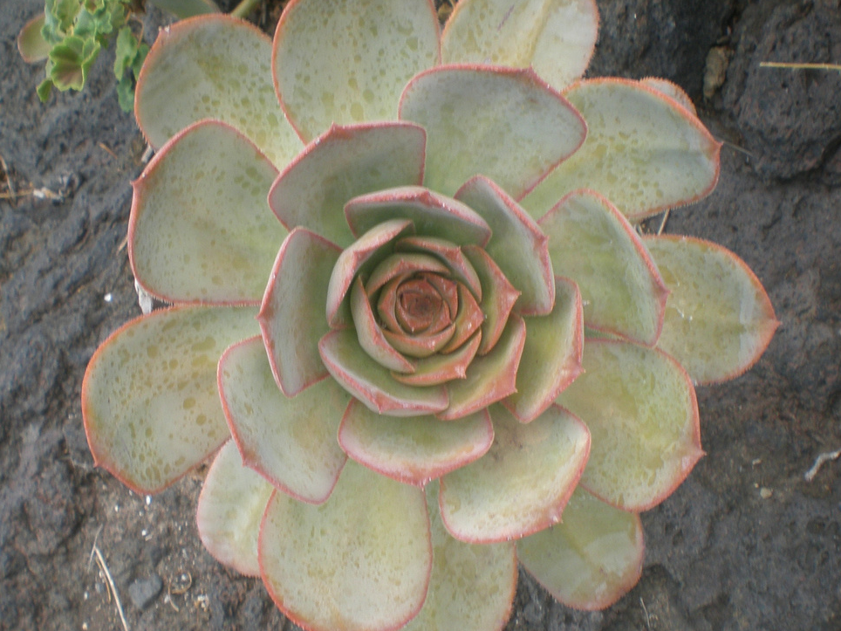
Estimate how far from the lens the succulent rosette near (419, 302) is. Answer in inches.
18.5 in
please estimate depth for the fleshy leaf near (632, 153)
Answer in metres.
0.479 m
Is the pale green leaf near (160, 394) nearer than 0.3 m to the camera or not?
No
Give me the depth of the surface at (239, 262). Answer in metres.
0.486 m
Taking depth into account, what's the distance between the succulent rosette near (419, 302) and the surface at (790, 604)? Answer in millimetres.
397 mm
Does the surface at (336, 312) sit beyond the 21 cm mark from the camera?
Yes
